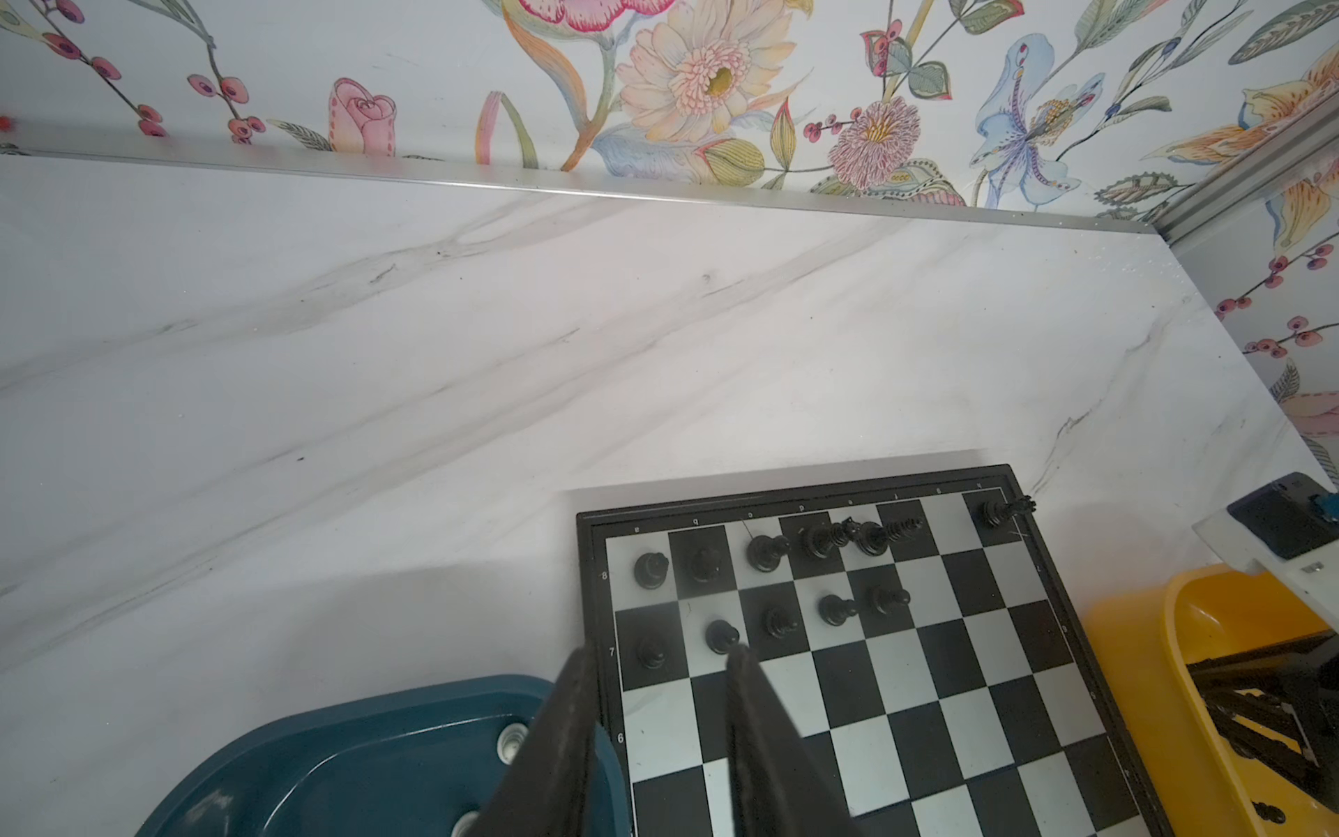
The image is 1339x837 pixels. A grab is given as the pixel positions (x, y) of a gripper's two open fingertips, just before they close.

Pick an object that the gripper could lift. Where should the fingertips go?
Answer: [[810, 608], [858, 611]]

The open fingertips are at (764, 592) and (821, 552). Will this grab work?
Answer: No

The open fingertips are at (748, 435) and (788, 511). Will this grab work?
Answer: No

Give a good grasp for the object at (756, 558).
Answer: [[735, 575], [792, 534]]

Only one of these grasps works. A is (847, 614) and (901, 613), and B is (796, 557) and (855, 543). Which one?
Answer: B

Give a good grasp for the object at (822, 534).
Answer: [[809, 513], [835, 573]]

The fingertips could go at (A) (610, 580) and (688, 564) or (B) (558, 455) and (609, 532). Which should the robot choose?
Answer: A

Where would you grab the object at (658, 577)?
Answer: [[625, 592], [672, 551]]

